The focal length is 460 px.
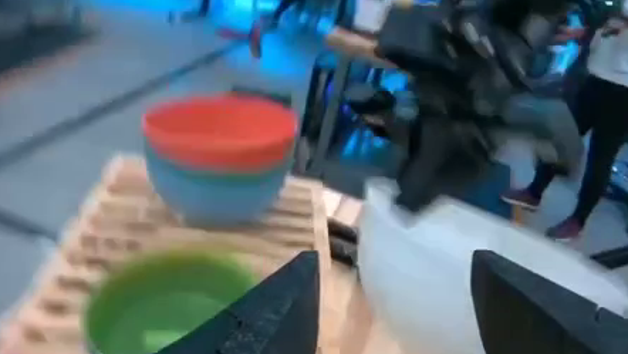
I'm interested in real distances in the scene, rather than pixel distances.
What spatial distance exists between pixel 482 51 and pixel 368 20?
1969mm

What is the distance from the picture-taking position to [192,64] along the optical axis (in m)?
3.628

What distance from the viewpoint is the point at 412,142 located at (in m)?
0.313

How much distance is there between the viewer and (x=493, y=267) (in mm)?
90

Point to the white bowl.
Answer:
(436,273)

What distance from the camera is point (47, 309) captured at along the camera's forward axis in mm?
385

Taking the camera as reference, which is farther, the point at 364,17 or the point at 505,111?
the point at 364,17

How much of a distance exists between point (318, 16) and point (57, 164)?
296.5 cm

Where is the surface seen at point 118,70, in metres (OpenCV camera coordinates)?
(-1.317, -0.721, 3.271)

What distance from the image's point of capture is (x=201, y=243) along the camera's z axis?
0.475m

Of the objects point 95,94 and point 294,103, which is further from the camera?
point 294,103

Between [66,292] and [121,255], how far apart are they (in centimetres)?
5.7

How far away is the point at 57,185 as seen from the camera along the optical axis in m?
2.123

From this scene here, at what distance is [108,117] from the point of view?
8.906 ft

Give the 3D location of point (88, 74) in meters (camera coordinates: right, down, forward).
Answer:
(-1.442, -0.657, 3.117)

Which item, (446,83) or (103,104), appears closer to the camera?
(446,83)

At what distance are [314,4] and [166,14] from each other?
1406 millimetres

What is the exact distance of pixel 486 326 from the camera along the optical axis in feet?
0.300
